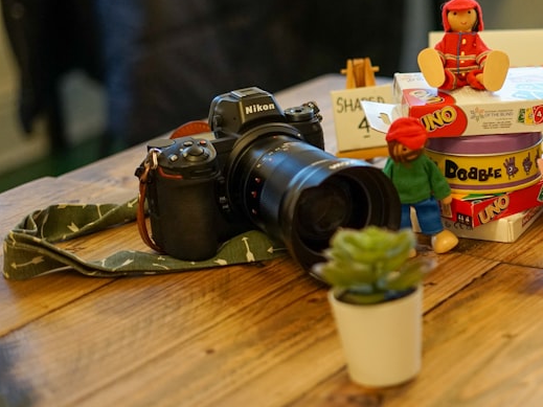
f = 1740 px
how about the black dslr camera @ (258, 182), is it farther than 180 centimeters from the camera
No.
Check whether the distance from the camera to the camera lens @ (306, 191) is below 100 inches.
Yes.
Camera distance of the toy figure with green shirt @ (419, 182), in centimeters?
Roughly 132.8 centimeters.
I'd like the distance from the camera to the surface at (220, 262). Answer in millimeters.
Roughly 1339 millimeters.
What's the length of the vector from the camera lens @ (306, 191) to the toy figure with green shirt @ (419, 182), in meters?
Roughly 0.093 meters.
